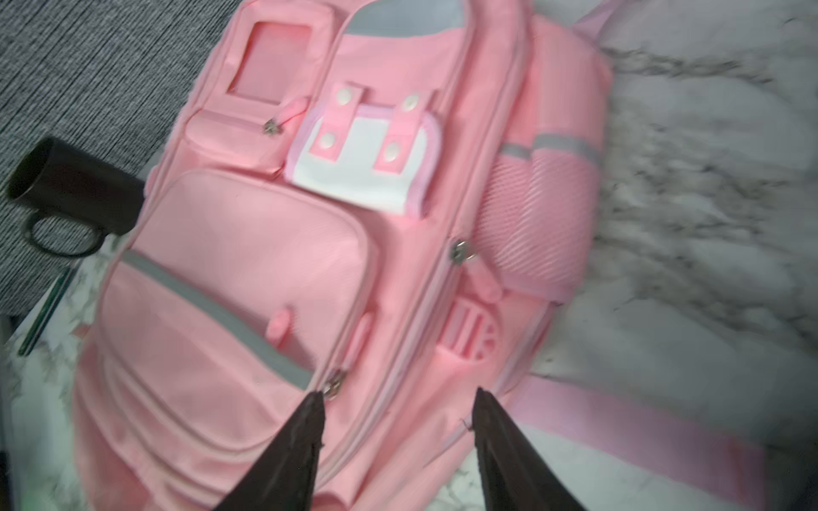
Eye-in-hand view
the metal zipper slider located at (487,284) lateral side vs the fingertips = right
the metal zipper slider located at (487,284) offset from fingertips along pointing direction (mm) = 74
